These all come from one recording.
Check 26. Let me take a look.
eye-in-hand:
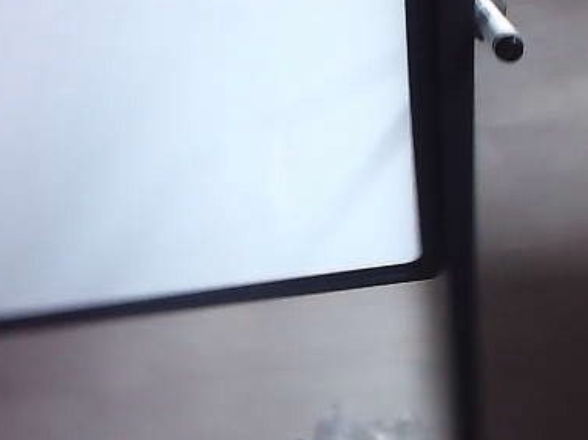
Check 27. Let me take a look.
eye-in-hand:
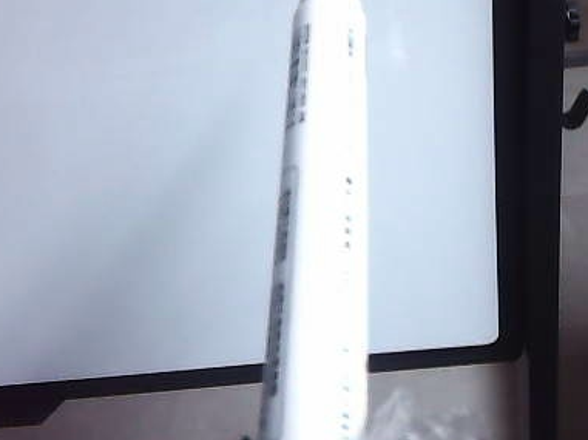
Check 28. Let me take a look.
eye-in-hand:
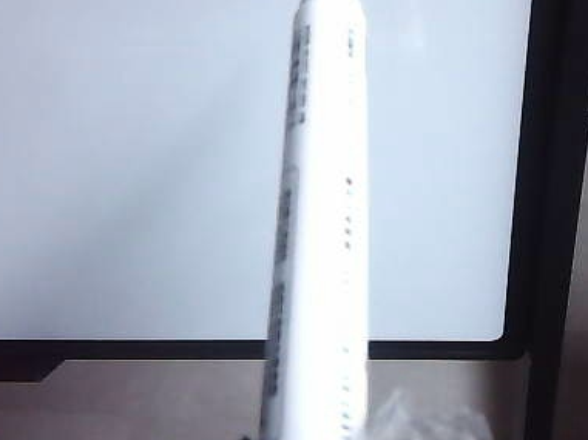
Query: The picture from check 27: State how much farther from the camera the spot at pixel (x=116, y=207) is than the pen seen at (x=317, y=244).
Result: about 0.35 meters
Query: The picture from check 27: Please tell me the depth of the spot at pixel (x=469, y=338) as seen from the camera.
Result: about 0.49 meters
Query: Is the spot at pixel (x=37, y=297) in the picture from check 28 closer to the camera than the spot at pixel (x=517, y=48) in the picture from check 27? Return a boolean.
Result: false
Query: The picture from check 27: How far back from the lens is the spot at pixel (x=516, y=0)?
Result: about 0.37 meters
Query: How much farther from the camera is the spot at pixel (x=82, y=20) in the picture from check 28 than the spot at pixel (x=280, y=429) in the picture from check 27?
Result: 0.32 meters
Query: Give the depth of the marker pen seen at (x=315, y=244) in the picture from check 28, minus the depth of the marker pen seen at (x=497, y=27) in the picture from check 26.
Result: -0.26 meters
